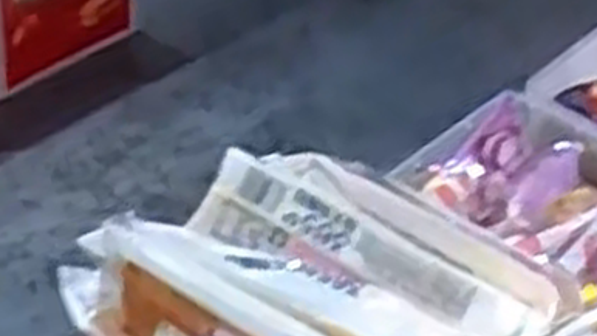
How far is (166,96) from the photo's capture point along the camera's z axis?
2.20 m

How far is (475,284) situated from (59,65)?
5.143 feet

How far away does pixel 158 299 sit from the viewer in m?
0.72

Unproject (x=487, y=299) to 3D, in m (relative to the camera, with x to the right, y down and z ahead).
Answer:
(0.114, 0.080, 0.758)

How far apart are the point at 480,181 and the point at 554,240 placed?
0.09m

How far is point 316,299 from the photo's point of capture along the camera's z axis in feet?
2.40

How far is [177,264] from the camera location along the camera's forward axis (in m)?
0.74

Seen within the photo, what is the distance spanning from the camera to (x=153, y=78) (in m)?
2.18

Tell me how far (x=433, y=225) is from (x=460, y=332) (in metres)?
0.10

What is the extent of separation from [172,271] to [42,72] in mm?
1519

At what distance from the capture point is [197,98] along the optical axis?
2.22 meters

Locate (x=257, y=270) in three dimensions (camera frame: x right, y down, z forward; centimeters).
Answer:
(-2.5, 6.3, 75.8)

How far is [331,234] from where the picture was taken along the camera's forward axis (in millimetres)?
795

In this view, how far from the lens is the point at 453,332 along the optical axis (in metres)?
0.74

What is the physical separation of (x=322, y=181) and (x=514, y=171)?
0.25 meters

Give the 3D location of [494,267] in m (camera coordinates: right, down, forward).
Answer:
(0.123, 0.063, 0.789)

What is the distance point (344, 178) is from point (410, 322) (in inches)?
5.91

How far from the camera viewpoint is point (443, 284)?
0.76 m
